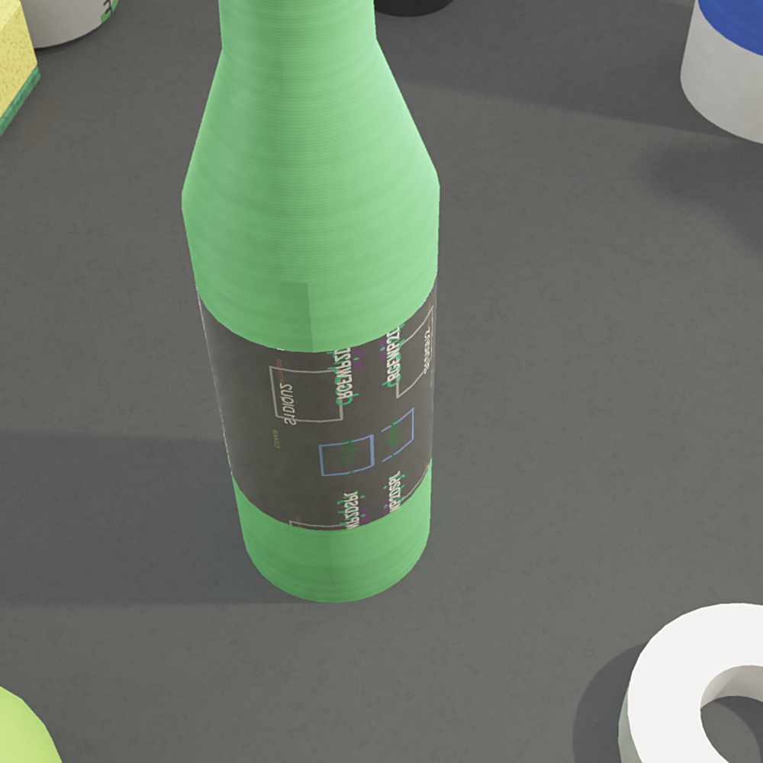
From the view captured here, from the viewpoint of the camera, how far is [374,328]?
278 mm

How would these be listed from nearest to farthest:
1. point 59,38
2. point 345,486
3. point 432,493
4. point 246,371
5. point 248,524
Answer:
point 246,371 → point 345,486 → point 248,524 → point 432,493 → point 59,38

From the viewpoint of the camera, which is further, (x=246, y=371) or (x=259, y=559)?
(x=259, y=559)

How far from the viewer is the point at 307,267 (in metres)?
0.26

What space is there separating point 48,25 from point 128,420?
22.3cm

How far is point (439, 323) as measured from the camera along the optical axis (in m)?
0.44

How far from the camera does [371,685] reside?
1.144ft

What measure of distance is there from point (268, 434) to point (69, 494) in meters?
0.12

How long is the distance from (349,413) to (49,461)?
0.15 meters

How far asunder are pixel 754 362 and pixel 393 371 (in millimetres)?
185

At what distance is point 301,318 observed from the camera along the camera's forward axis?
270mm

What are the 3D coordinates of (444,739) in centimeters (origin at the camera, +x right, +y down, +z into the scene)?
(1.8, 10.1, 33.8)

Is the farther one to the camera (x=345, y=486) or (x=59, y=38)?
(x=59, y=38)

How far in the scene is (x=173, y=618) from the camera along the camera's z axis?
364 mm

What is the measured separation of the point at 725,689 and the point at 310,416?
0.480 ft

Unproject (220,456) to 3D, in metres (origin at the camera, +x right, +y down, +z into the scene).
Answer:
(-0.054, 0.025, 0.403)

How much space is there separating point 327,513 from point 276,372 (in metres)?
0.06

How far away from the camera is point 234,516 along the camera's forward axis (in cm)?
38.7

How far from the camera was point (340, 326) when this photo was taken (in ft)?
0.90

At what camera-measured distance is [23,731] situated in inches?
11.30

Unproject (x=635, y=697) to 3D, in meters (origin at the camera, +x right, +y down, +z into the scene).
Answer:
(0.069, 0.085, 0.325)

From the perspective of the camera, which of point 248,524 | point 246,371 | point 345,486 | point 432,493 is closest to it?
point 246,371

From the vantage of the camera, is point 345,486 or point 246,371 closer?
point 246,371
